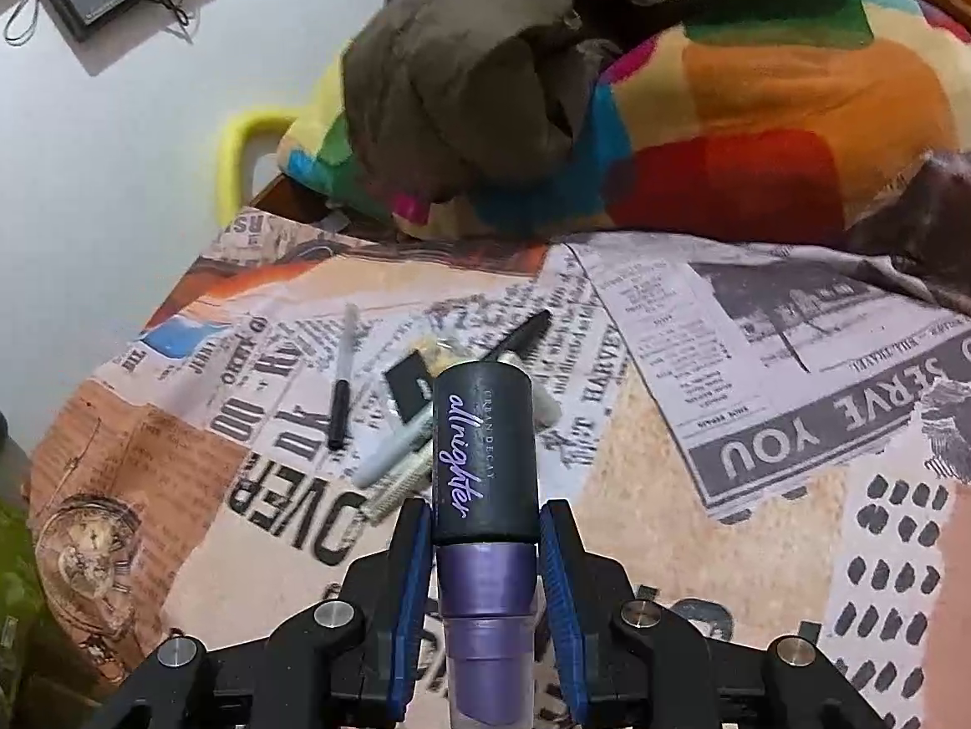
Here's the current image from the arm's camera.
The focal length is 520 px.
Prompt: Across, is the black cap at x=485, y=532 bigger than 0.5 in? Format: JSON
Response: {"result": true}

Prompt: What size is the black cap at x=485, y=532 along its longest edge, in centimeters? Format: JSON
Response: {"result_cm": 4.2}

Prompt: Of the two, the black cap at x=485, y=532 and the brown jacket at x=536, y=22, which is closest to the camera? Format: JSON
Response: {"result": "black cap"}

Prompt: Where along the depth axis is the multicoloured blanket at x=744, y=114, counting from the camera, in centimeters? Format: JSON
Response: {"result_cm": 26.7}

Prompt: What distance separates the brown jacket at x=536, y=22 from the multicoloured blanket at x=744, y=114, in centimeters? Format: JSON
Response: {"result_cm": 14.7}

